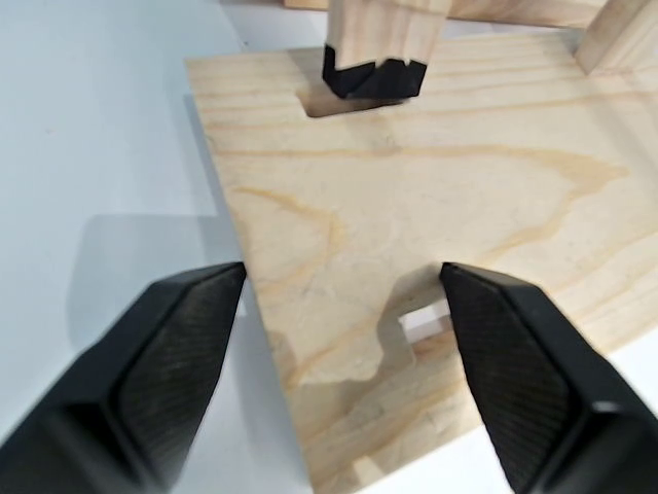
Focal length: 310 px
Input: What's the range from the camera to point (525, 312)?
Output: Point (525, 312) sits about 6.3cm away.
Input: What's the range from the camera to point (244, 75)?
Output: Point (244, 75) sits about 11.7cm away.
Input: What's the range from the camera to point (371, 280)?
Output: Point (371, 280) sits about 9.6cm away.
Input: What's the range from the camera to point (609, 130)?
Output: Point (609, 130) sits about 14.2cm away.
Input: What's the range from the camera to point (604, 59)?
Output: Point (604, 59) sits about 14.8cm away.
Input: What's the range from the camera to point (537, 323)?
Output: Point (537, 323) sits about 6.0cm away.
